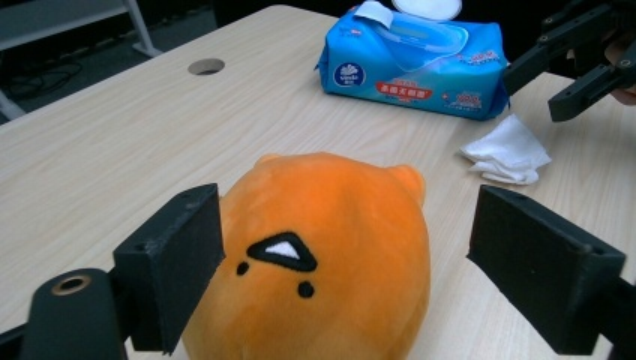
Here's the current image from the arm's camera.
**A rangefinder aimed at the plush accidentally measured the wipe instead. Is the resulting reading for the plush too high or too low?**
too high

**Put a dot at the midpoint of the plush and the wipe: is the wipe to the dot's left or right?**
right

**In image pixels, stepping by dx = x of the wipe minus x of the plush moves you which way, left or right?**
right

